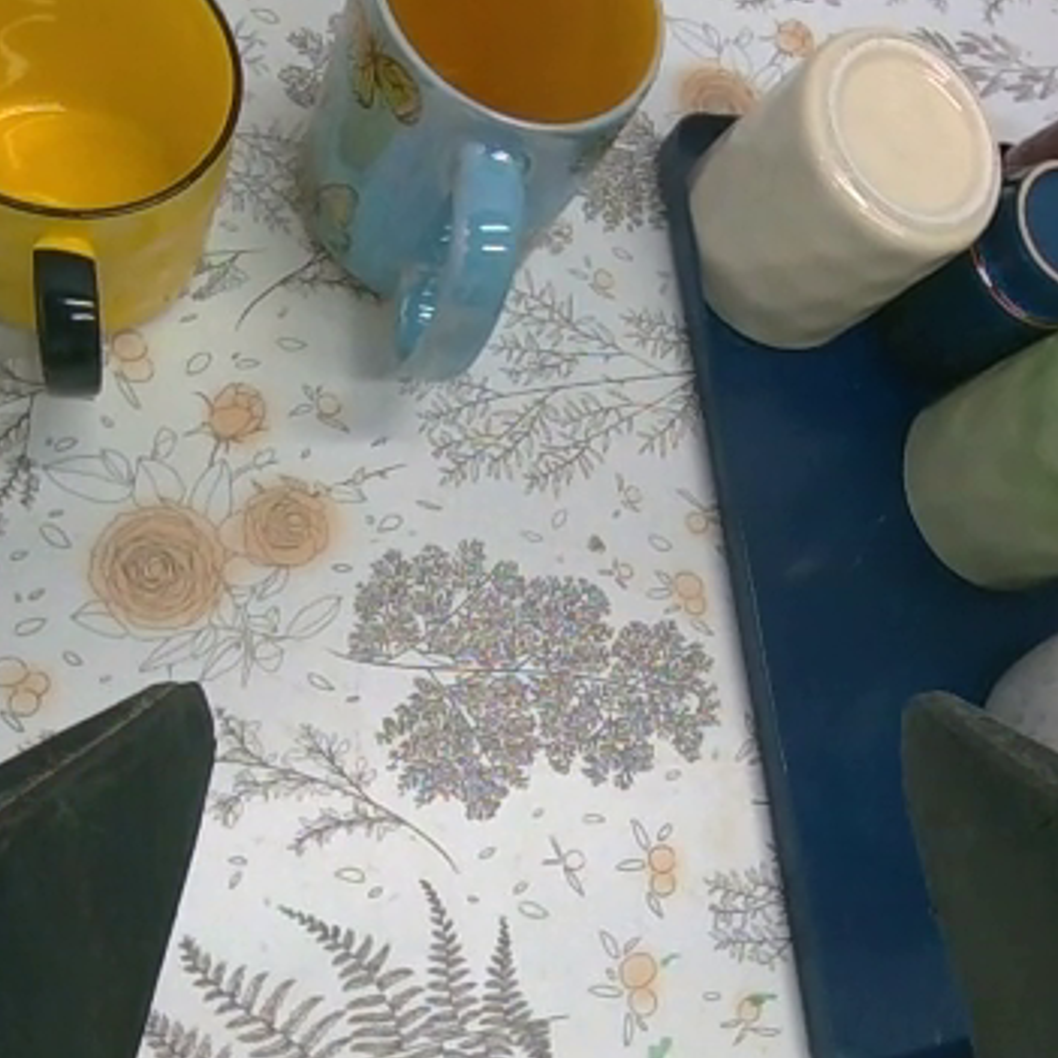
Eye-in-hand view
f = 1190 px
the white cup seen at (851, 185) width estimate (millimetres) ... 110
